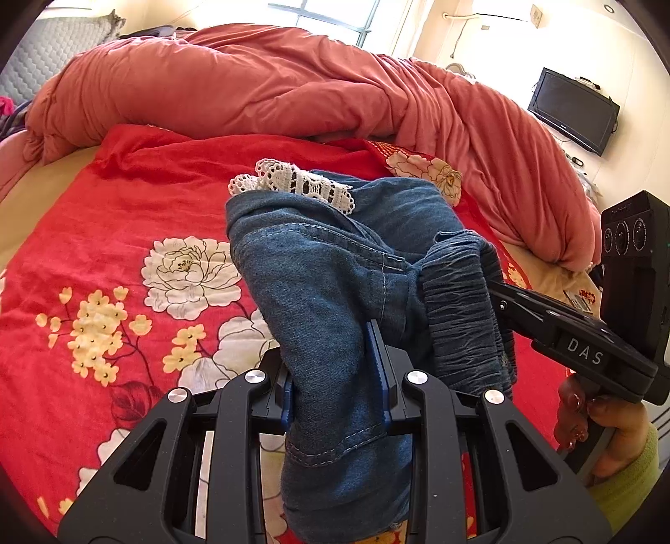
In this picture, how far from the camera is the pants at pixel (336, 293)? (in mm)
about 106 millimeters
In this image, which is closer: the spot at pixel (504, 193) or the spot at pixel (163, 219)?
the spot at pixel (163, 219)
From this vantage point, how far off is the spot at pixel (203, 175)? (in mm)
about 350 millimeters
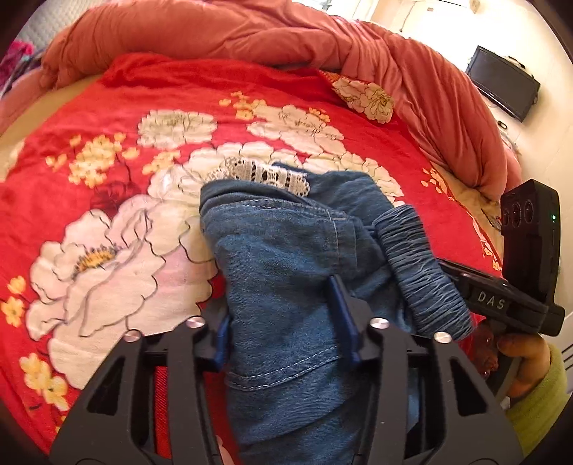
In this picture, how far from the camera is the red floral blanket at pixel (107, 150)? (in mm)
about 181 millimeters
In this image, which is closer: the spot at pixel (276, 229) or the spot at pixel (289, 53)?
the spot at pixel (276, 229)
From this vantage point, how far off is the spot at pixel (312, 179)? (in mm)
about 189 millimeters
